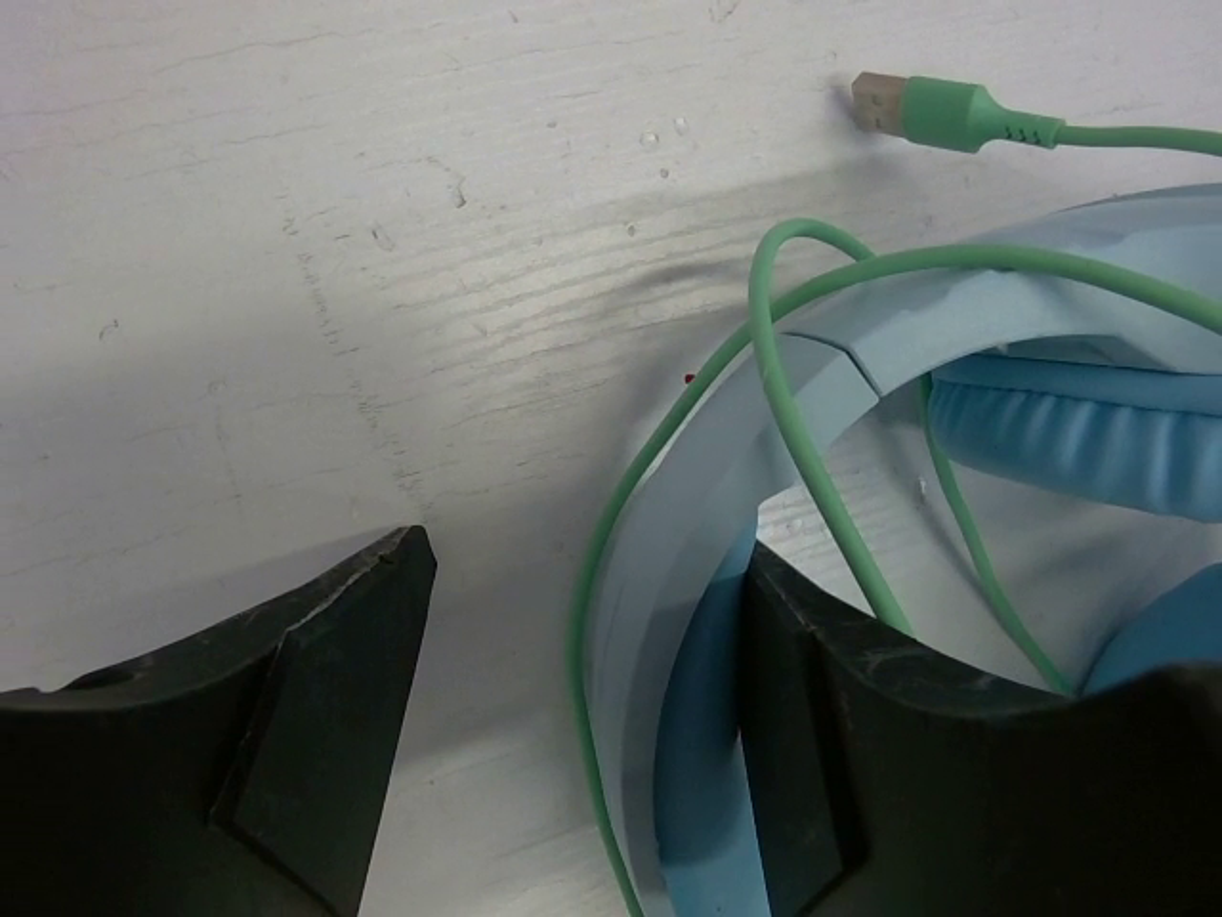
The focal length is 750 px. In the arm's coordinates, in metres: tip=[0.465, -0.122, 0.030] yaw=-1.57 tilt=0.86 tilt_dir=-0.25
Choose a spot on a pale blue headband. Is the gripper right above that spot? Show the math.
Pale blue headband: at (709, 497)
Spot straight below the gripper: (569, 549)
Offset right in the picture ≈ 0.010 m
Offset up in the picture ≈ 0.015 m
Picture right, in the arm's axes = (cos(yaw), sin(yaw)) = (cos(-1.57), sin(-1.57)) = (0.001, -1.000)
Picture up, in the arm's axes = (-sin(yaw), cos(yaw)) = (1.000, 0.001)
Move = offset right × picture right + offset up × picture up = 0.010 × (0.001, -1.000) + 0.015 × (1.000, 0.001) = (0.015, -0.010) m
Goal = tip + move = (0.465, -0.122) + (0.015, -0.010) = (0.480, -0.132) m
Distance to move = √(0.015² + (-0.010)²) = 0.018 m
Lined up (within 0.02 m)? 0.018 < 0.02, so yes
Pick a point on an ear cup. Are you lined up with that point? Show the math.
Ear cup: at (1089, 449)
Spot straight below the gripper: (569, 549)
Offset right in the picture ≈ 0.078 m
Offset up in the picture ≈ 0.021 m
Picture right, in the arm's axes = (cos(yaw), sin(yaw)) = (cos(-1.57), sin(-1.57)) = (0.001, -1.000)
Picture up, in the arm's axes = (-sin(yaw), cos(yaw)) = (1.000, 0.001)
Move = offset right × picture right + offset up × picture up = 0.078 × (0.001, -1.000) + 0.021 × (1.000, 0.001) = (0.021, -0.078) m
Goal = tip + move = (0.465, -0.122) + (0.021, -0.078) = (0.486, -0.200) m
Distance to move = √(0.021² + (-0.078)²) = 0.081 m
Lined up (within 0.02 m)? 0.081 ≥ 0.02, so no
